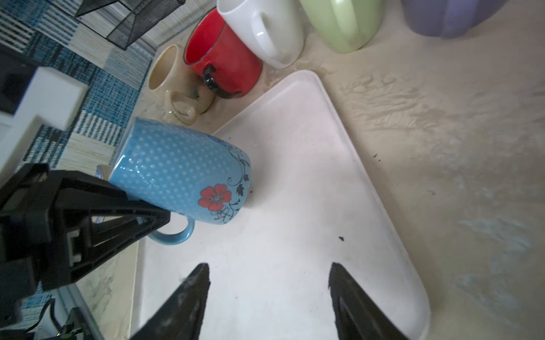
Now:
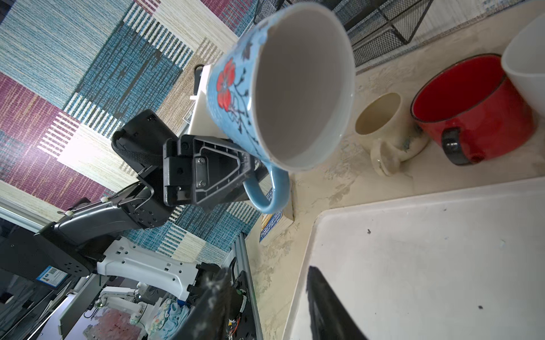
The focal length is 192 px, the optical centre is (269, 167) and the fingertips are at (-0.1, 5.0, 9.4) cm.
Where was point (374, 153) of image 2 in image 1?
[166, 105]
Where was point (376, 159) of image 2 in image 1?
[169, 110]
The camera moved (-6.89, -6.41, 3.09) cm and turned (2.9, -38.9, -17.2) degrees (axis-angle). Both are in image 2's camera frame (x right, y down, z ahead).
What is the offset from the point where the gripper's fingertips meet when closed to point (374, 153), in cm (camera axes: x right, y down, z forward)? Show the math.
Match in image 1: (166, 105)
Lens distortion: small
Without the rotation = (166, 105) rotated by (-2.9, 38.9, 17.2) degrees = (323, 114)
Parallax in x = 323 - 374 = -51 px
Pixels from centre = 323 - 269 = 54 px
Depth = (focal length * move right - pixels from centre * move ahead) / parallax = (192 * (-6.89) - 54 * 3.09) / (-51) = (-1322.88 - 166.86) / (-51) = -1489.74 / (-51) = 29.2 cm
Right of the camera = (x - centre x) * depth / focal length = (374 - 269) * 29.2 / 192 = 16.0 cm
Down from the camera = (y - centre y) * depth / focal length = (153 - 167) * 29.2 / 192 = -2.1 cm
Offset = (right, down, depth) - fingertips = (16.0, -2.1, 29.2) - (-0.1, 5.0, 9.4) = (16.1, -7.1, 19.8) cm
Between the fingers? no
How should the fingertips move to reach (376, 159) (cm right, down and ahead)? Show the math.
Match in image 1: (169, 110)
Lens distortion: small
Without the rotation = (169, 110) rotated by (-2.9, 38.9, 17.2) degrees = (324, 119)
Parallax in x = 324 - 376 = -52 px
Pixels from centre = 324 - 269 = 55 px
Depth = (focal length * move right - pixels from centre * move ahead) / parallax = (192 * (-6.89) - 55 * 3.09) / (-52) = (-1322.88 - 169.95) / (-52) = -1492.83 / (-52) = 28.7 cm
Right of the camera = (x - centre x) * depth / focal length = (376 - 269) * 28.7 / 192 = 16.0 cm
Down from the camera = (y - centre y) * depth / focal length = (159 - 167) * 28.7 / 192 = -1.2 cm
Offset = (right, down, depth) - fingertips = (16.0, -1.2, 28.7) - (-0.1, 5.0, 9.4) = (16.1, -6.2, 19.3) cm
Between the fingers? no
